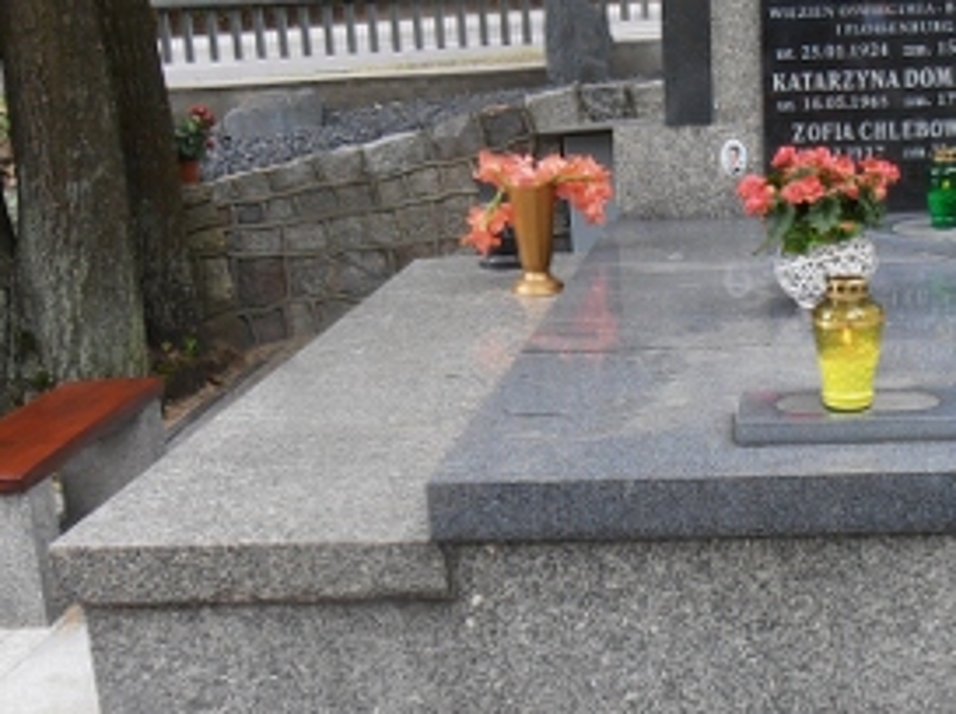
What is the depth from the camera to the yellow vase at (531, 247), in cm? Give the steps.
Edges: (532, 185), (537, 297)
Physical span across the line of sight ≈ 34.5 cm
Apparent span = sqrt((537 - 532)^2 + (297 - 185)^2) = 112 px
Focal length ≈ 1550 px
Distance = focal length * physical span / apparent span = 1550 * 34.5 / 112 = 477.5 cm
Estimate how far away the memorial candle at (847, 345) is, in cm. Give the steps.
Edges: (847, 275), (847, 415)
Physical span across the line of sight ≈ 25.9 cm
Apparent span = 415 - 275 = 140 px
Distance = focal length * physical span / apparent span = 1550 * 25.9 / 140 = 286.8 cm
